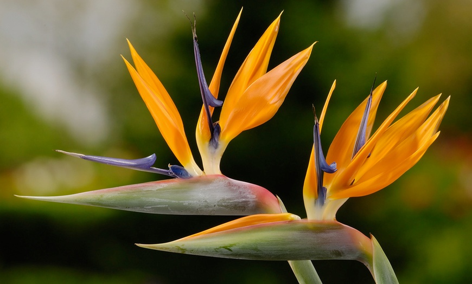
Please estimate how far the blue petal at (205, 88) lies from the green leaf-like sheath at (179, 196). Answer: The blue petal at (205, 88) and the green leaf-like sheath at (179, 196) sit about 7.7 cm from each other.
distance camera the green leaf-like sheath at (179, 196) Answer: Looking through the camera, the green leaf-like sheath at (179, 196) is about 47.3 cm away.
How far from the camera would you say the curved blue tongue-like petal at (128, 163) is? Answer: The depth of the curved blue tongue-like petal at (128, 163) is 48.2 cm.
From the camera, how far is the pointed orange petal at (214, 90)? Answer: The distance between the lens and the pointed orange petal at (214, 90) is 53.5 cm.
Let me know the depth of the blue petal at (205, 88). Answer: The distance from the camera to the blue petal at (205, 88) is 49.8 cm.
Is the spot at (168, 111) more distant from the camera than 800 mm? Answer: No
